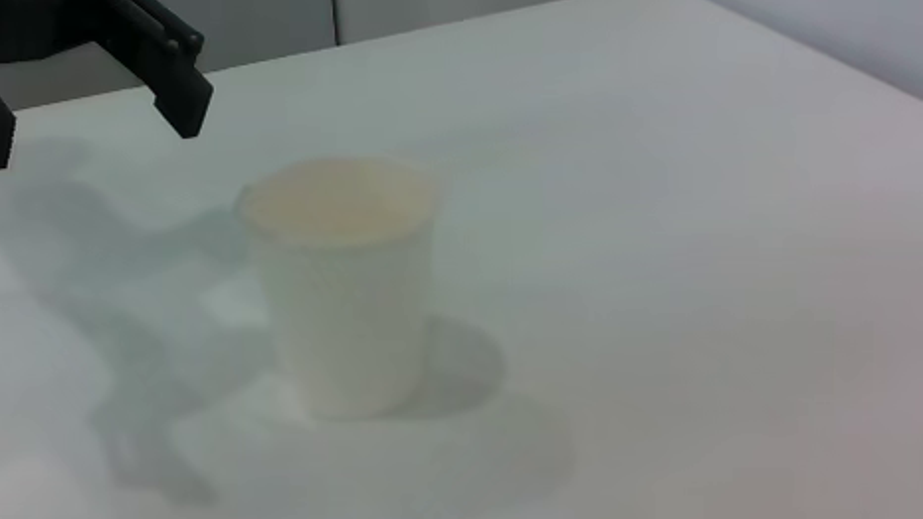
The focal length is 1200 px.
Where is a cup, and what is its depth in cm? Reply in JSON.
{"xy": [339, 286], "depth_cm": 41.2}
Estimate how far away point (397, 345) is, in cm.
43.6
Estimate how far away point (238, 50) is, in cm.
215.7
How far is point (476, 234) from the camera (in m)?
0.565
